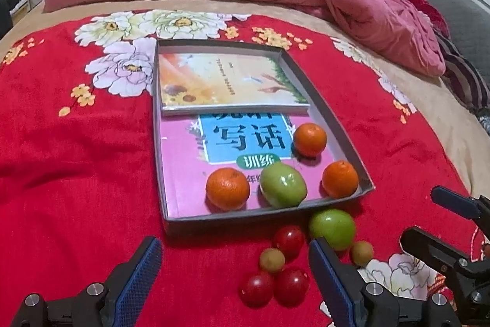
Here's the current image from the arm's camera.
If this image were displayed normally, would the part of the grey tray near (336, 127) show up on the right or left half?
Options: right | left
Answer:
right
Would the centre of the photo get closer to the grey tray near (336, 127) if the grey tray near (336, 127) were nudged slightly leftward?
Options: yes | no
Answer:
yes
